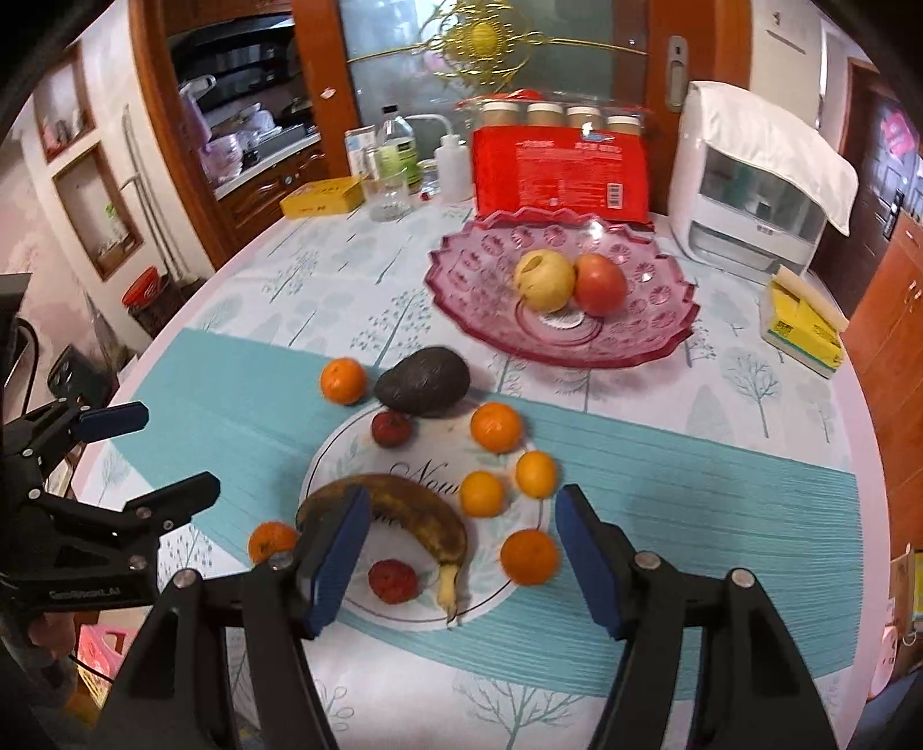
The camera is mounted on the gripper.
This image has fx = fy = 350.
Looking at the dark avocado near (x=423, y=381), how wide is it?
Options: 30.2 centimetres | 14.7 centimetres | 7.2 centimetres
7.2 centimetres
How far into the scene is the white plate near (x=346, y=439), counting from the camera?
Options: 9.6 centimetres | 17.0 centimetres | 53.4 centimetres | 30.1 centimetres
30.1 centimetres
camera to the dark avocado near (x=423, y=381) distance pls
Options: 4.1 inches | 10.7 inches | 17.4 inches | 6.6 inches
10.7 inches
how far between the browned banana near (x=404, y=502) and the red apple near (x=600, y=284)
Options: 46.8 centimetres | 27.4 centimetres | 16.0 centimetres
27.4 centimetres
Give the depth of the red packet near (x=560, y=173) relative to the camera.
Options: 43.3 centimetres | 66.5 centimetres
43.3 centimetres
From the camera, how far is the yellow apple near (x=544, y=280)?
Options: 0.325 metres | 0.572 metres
0.325 metres
